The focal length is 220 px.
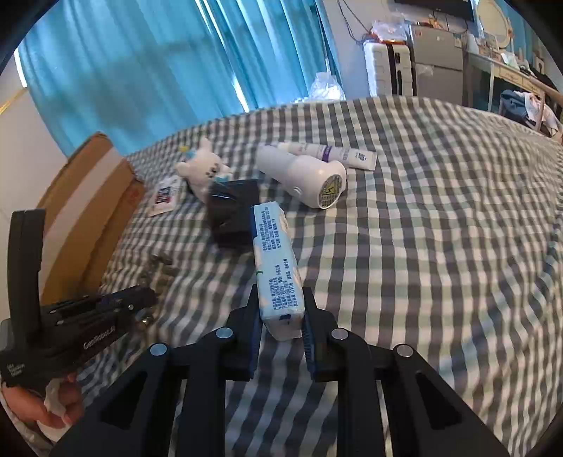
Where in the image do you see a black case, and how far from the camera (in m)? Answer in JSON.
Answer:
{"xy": [231, 207], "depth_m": 0.179}

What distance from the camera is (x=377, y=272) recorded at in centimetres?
13.9

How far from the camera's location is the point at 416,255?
0.445ft

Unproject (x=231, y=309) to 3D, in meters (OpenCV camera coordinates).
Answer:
(-0.039, 0.056, 0.158)

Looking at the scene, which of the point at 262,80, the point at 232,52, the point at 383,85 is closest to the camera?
the point at 383,85

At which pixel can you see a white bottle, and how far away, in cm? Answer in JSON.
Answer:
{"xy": [302, 175], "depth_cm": 17.5}

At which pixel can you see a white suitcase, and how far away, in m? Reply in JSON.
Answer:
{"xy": [388, 69], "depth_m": 0.918}

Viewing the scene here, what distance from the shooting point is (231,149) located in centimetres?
28.6

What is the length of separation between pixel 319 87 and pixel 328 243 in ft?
4.351

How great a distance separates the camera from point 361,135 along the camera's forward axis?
0.227 meters

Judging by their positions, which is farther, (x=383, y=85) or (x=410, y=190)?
(x=383, y=85)

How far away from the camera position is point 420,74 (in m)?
0.859

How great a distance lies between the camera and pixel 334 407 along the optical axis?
0.098 meters

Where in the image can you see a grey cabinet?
(439, 66)

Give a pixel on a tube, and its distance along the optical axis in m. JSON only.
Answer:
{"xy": [337, 154], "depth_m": 0.213}

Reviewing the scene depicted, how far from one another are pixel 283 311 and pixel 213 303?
9.7 centimetres

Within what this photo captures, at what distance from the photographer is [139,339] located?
0.538 feet

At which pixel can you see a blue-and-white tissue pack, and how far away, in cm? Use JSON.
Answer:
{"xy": [276, 266], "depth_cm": 11.0}

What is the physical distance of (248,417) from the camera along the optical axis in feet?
0.352

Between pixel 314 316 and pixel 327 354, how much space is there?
0.022 metres

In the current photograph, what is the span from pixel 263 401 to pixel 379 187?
0.651 feet

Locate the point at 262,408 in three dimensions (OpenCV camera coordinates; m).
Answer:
(-0.013, 0.114, 0.110)

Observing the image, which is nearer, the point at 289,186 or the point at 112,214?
the point at 289,186
